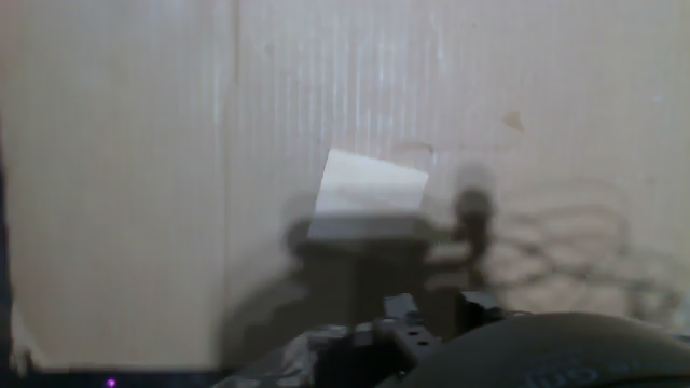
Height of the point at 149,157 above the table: 0 centimetres
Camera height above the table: 36 centimetres
